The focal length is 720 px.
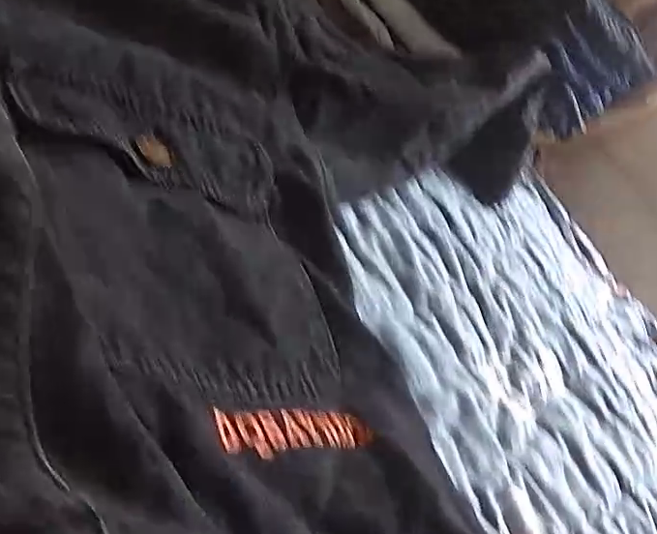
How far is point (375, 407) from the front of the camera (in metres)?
0.328

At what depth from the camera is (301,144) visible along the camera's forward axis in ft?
1.434

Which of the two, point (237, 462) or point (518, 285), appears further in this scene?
point (518, 285)

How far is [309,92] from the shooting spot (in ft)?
1.491

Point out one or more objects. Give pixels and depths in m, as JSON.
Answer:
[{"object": "pale blue-grey quilted bedspread", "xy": [558, 379], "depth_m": 0.558}]

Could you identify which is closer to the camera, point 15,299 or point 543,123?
point 15,299

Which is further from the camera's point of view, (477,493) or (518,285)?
(518,285)

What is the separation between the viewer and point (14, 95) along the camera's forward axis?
0.296m

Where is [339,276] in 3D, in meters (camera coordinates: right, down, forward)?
(0.006, 0.005, 0.391)

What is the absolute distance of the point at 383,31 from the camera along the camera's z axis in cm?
80.5

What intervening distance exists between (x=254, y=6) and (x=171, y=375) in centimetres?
27.7

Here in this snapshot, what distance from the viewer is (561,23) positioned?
0.759 m

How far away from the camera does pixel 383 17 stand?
0.815 meters

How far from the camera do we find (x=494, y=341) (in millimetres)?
525

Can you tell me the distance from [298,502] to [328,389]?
2.78 inches

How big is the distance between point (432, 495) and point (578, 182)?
141.3 cm

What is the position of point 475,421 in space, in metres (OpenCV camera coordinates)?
(0.087, 0.091, 0.416)

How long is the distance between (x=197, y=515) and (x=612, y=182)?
1518mm
